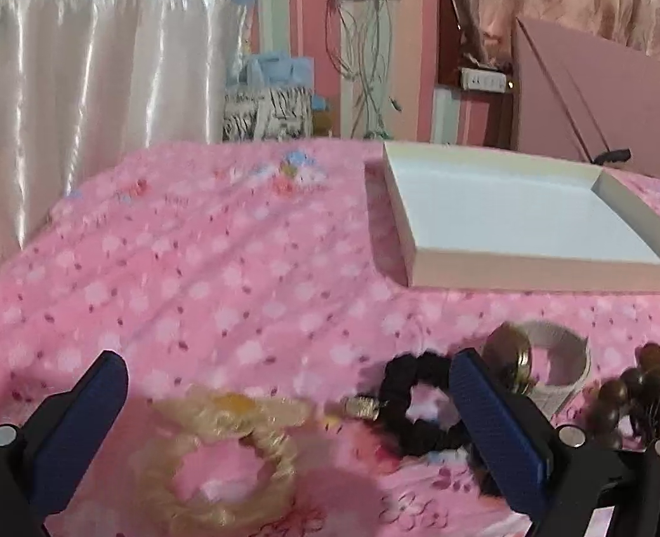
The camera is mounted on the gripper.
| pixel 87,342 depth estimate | 194 mm |
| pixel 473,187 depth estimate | 425 mm |
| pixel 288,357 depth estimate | 217 mm |
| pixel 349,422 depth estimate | 181 mm |
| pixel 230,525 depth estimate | 130 mm |
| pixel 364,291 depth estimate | 267 mm |
